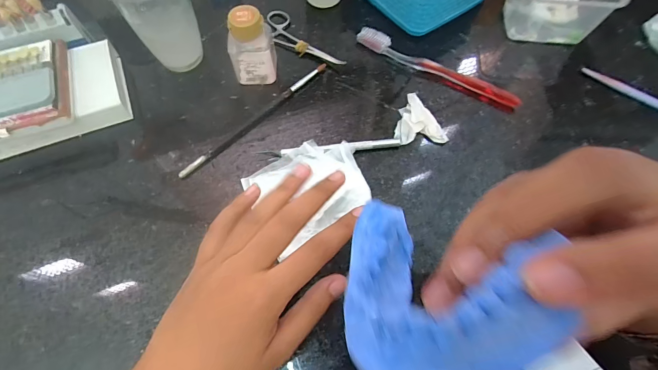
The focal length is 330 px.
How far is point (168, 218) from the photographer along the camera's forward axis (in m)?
0.299

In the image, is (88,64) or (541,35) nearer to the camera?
(88,64)

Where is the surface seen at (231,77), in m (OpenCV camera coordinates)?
(-0.107, -0.118, 0.368)

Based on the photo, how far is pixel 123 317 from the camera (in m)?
0.264

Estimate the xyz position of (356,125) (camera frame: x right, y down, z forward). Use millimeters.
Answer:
(29, -62, 344)

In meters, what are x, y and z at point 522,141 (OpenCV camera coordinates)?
(0.196, -0.044, 0.338)

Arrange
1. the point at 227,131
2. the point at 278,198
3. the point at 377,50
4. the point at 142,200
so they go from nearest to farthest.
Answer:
1. the point at 278,198
2. the point at 142,200
3. the point at 227,131
4. the point at 377,50

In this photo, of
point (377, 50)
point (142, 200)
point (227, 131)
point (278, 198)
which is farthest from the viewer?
point (377, 50)

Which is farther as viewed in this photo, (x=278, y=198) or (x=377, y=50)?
(x=377, y=50)

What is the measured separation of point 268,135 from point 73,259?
7.84 inches

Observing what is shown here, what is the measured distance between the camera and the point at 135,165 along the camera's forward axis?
12.72 inches

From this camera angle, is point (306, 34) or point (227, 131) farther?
point (306, 34)

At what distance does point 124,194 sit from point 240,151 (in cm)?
11.3

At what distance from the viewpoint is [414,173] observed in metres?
0.318

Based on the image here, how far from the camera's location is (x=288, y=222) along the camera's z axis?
202mm

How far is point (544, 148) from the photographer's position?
0.334m

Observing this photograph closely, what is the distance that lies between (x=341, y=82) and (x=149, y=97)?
20.7cm

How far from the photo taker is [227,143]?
0.331 metres

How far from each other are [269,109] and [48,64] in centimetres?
20.4

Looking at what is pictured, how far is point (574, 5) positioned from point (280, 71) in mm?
349

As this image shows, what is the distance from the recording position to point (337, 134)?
338 millimetres

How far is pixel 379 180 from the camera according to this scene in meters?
0.316

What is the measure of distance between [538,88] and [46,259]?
499 mm
